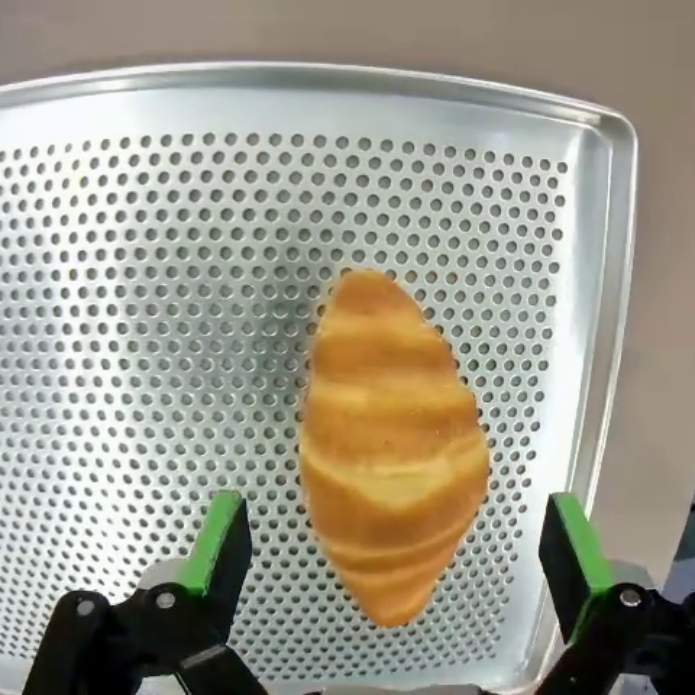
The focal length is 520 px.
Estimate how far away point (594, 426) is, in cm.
22.2
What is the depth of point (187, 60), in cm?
16.2
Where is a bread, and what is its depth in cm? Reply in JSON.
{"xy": [394, 455], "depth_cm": 16.1}
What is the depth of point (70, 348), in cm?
17.7
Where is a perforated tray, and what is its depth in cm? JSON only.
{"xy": [146, 230], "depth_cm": 17.3}
